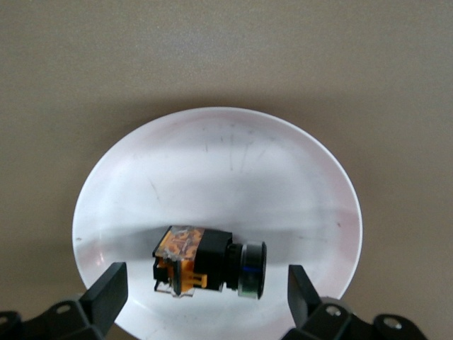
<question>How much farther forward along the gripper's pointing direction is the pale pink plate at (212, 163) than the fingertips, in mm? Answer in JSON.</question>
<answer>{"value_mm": 19}</answer>
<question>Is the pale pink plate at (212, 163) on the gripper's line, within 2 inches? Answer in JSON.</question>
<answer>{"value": false}</answer>
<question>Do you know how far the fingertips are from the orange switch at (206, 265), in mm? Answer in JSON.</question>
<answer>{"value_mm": 7}</answer>
